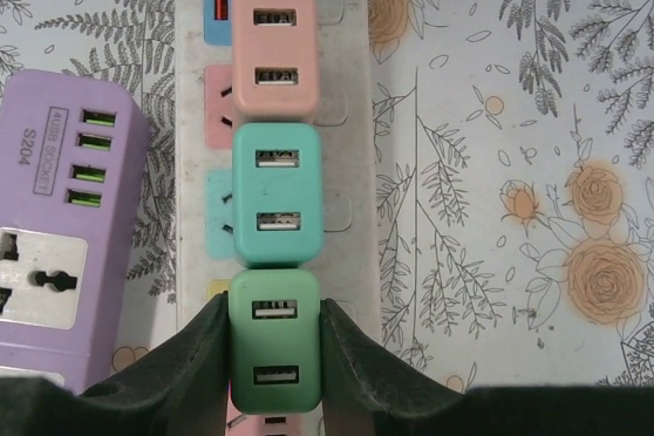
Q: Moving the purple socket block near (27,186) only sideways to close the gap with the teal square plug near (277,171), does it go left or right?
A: right
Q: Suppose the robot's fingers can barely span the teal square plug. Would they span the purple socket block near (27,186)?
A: no
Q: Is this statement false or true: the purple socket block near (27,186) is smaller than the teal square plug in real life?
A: false
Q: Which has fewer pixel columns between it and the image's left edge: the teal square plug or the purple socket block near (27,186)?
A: the purple socket block
